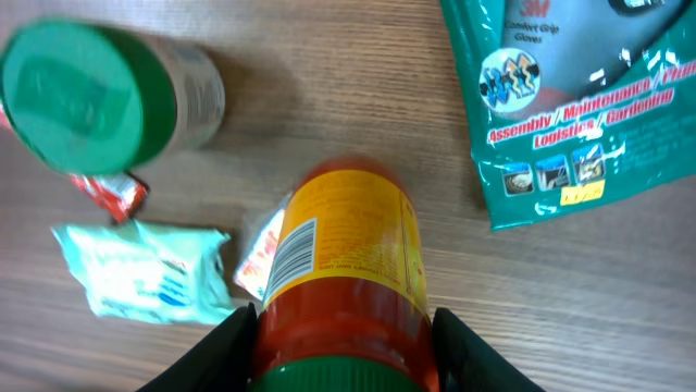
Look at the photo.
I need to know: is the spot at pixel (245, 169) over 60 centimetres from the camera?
No.
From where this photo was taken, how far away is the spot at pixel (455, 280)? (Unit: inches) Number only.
9.6
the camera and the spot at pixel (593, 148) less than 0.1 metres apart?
No.
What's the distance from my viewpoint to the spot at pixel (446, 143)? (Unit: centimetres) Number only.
21.6
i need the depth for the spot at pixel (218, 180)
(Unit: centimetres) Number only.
24.0
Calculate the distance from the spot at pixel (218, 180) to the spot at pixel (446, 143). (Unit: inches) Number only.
6.0
